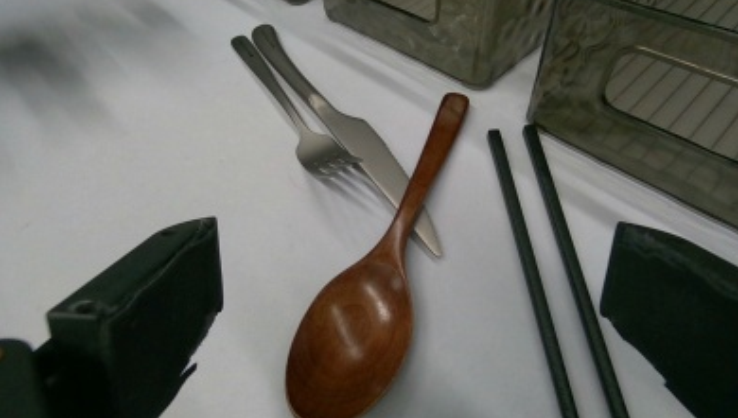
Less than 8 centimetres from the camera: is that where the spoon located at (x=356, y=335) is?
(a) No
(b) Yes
(a)

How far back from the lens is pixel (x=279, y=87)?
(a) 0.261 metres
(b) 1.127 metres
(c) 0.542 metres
(a)

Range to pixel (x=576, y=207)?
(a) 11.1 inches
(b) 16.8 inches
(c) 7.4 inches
(c)

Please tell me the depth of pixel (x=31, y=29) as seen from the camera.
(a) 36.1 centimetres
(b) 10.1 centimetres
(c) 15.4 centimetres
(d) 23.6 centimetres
(a)

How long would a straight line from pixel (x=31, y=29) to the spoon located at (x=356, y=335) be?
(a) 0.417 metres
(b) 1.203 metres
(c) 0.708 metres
(a)

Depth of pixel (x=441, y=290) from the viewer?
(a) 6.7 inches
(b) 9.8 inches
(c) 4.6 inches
(a)

